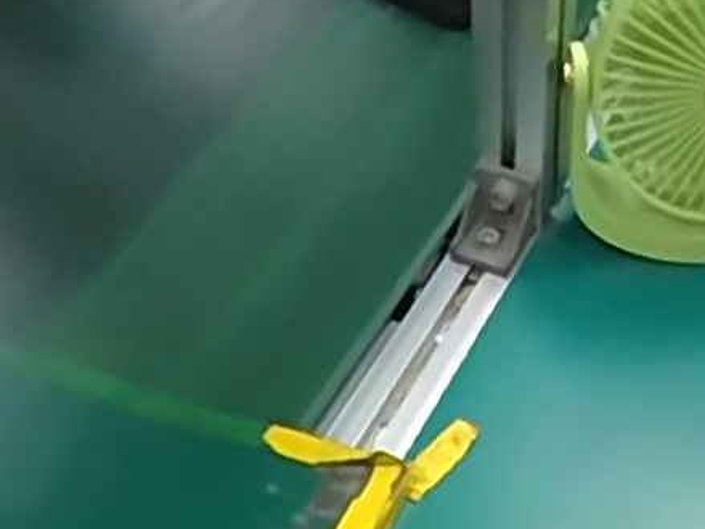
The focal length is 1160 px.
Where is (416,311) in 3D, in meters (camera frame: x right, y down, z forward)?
(0.036, 0.025, 0.631)

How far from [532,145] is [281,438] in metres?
0.205

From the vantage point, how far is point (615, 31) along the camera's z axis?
1.812ft

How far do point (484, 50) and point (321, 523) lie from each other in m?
0.252

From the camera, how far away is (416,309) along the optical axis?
2.072ft

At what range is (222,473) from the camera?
21.40 inches

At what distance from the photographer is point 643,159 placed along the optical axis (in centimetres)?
59.7

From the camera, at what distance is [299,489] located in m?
0.516

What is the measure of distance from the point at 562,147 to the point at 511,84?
0.045 m

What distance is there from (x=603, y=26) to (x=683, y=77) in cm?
4.7

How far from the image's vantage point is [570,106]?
1.919 feet

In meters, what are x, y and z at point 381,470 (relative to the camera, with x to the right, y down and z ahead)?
(0.013, 0.091, 0.513)

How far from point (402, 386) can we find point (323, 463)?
86 millimetres

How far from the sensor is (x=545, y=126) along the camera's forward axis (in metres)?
0.603

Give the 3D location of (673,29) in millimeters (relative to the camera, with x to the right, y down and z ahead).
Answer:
(153, -112, 549)

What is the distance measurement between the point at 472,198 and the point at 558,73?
3.57 inches

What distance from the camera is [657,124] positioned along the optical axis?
568 mm

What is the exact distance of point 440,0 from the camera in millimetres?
810
